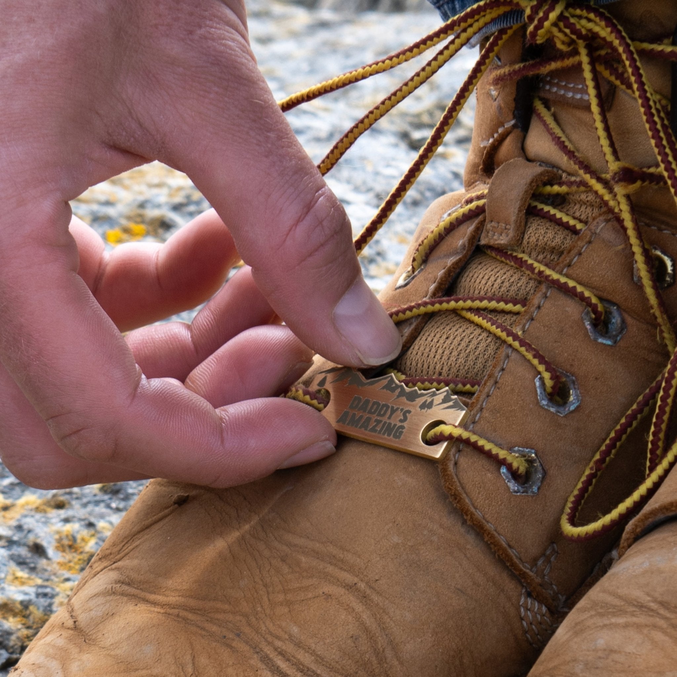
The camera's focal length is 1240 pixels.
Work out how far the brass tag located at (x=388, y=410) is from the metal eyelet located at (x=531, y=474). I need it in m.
0.038
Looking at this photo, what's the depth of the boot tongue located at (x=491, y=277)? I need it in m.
0.307
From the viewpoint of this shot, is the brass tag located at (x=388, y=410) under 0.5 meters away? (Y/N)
Y
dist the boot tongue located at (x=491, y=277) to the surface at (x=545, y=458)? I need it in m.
0.052
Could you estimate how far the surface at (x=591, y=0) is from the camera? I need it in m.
0.290
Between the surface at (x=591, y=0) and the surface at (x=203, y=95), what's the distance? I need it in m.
0.095
